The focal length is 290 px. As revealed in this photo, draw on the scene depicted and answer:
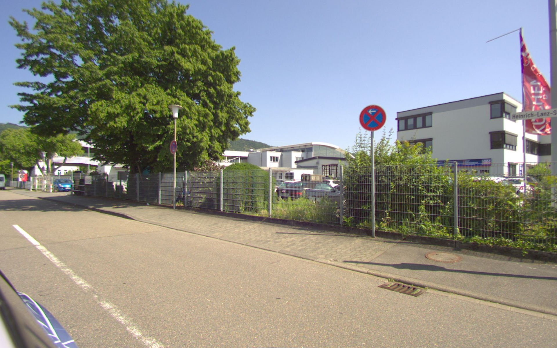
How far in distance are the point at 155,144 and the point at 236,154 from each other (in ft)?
209

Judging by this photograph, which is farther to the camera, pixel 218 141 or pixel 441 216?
pixel 218 141

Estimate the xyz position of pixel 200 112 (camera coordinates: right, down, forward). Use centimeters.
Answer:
(-373, -296, 1459)

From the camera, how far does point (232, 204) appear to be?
10781mm

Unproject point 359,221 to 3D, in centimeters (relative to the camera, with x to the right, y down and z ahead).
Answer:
(225, 125, 760)

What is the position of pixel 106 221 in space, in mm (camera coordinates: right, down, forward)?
(-6226, 1748, 10725)

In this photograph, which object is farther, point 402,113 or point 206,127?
point 402,113

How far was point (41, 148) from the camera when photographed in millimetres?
42903

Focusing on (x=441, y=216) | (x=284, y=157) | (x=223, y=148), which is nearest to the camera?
(x=441, y=216)

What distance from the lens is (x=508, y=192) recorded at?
5.93 meters

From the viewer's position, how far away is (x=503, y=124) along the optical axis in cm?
3272

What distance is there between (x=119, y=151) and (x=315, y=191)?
1378 cm

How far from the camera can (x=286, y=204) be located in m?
10.5

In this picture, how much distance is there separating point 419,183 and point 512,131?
3801 centimetres

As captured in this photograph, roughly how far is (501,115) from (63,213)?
46379 mm

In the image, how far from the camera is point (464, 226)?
6483mm

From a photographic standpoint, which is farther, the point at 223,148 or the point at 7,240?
the point at 223,148

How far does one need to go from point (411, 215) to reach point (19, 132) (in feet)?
253

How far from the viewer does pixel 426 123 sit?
130 ft

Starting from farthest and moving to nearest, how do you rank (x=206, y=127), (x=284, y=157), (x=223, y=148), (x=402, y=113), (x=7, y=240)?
(x=284, y=157)
(x=402, y=113)
(x=223, y=148)
(x=206, y=127)
(x=7, y=240)

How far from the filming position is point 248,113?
735 inches

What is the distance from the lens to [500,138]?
32878mm

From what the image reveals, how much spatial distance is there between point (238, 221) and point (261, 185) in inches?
70.6
